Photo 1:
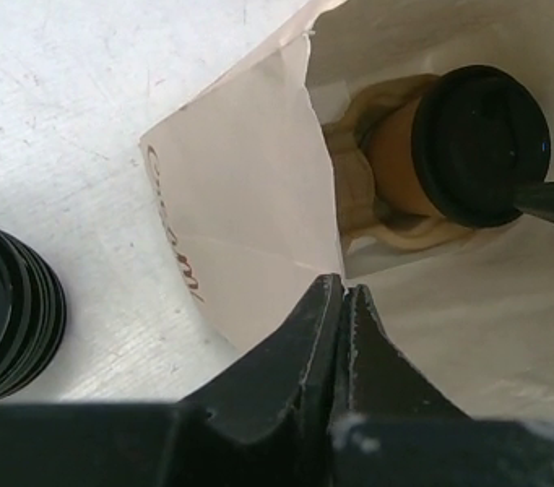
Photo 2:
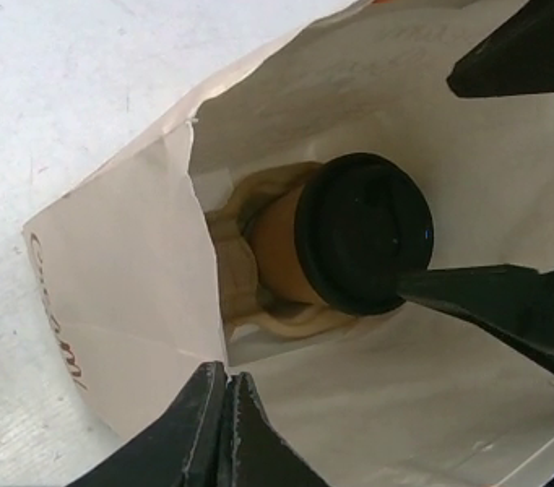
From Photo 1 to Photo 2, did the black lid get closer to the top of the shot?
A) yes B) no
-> B
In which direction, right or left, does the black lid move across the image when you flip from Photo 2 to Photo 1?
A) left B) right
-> B
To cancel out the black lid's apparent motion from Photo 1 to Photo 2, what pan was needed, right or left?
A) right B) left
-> B
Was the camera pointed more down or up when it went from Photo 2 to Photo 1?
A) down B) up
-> A
